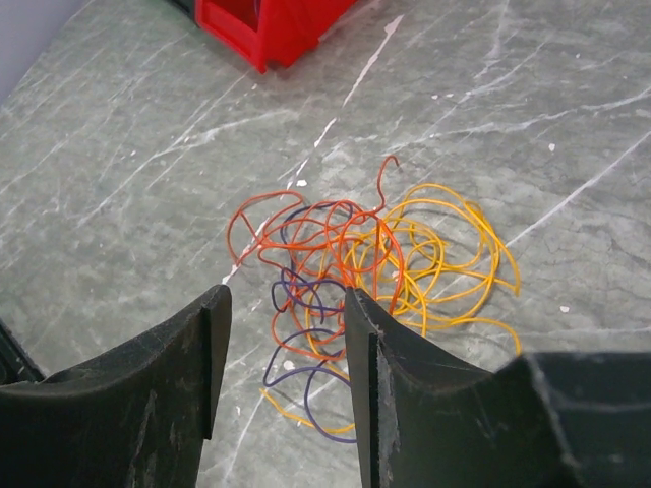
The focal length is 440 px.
(1) What's the depth of the point at (x=161, y=288) in this frame? Use cm.
Solution: ~36.4 cm
(2) depth of the point at (x=597, y=114)
Use cm.
Solution: ~29.2 cm
(3) Would you say the point at (x=223, y=268) is behind the point at (x=406, y=282), depth-wise, from the camera's view?
Solution: yes
(4) Could you estimate how far the point at (x=556, y=115) is from the camera? Use cm.
Solution: ~30.1 cm
(5) From the camera, how far is the point at (x=508, y=444)? Use cm.
Solution: ~3.9 cm
